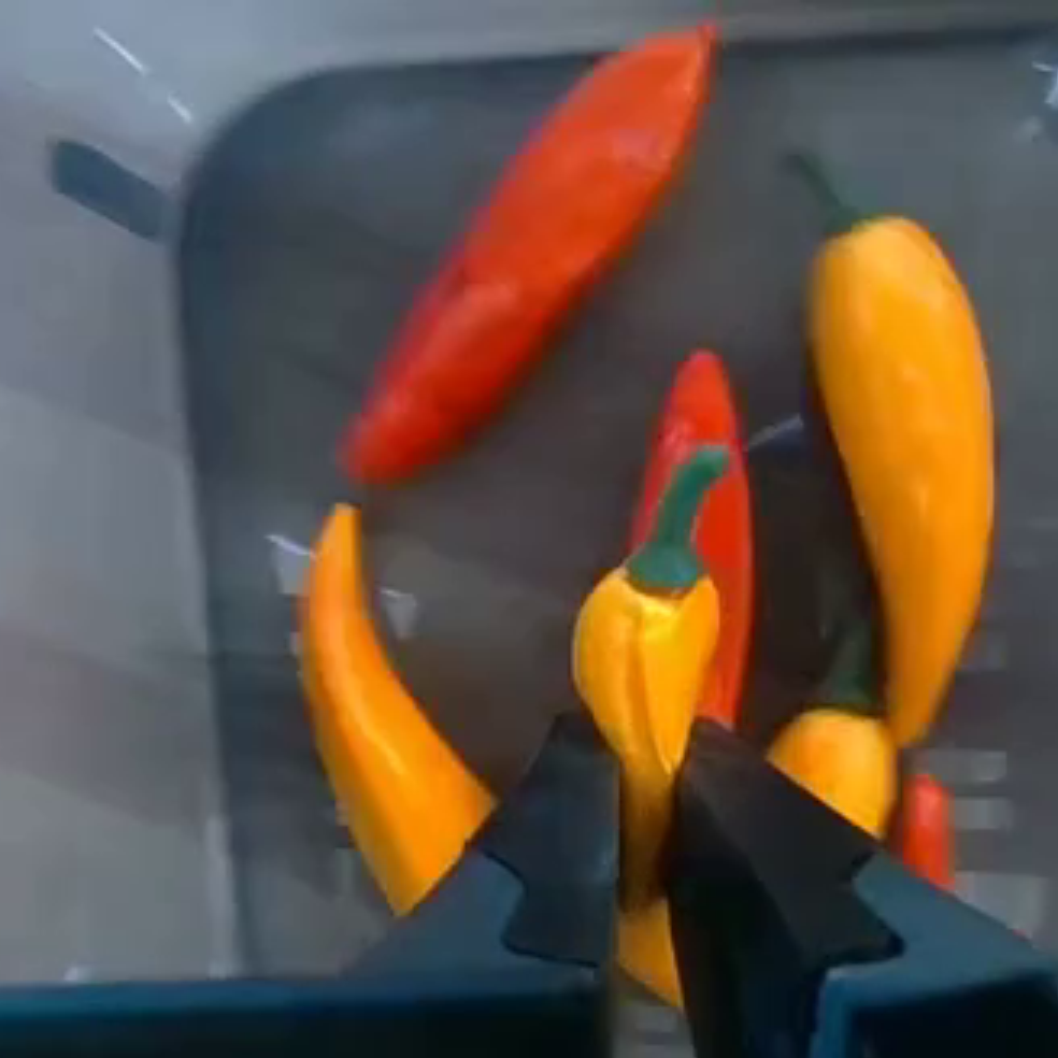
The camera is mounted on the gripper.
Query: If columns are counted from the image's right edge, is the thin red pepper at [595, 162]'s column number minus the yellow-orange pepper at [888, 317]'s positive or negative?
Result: Positive.
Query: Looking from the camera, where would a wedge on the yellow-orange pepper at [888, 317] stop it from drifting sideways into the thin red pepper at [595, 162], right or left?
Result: Left.
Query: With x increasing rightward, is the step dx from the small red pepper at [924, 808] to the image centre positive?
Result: No.
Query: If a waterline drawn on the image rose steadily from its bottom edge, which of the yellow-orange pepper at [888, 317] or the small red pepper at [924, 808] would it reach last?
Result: The yellow-orange pepper.
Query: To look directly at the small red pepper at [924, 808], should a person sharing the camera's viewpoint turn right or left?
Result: Right.
